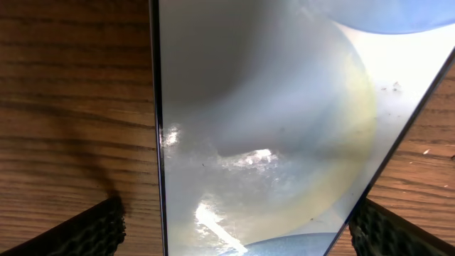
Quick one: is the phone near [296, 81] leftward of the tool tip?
no
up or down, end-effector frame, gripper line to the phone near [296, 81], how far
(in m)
0.055 meters up
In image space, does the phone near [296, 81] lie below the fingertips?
no
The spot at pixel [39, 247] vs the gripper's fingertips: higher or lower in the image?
lower
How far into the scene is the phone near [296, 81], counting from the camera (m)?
around 0.069 meters
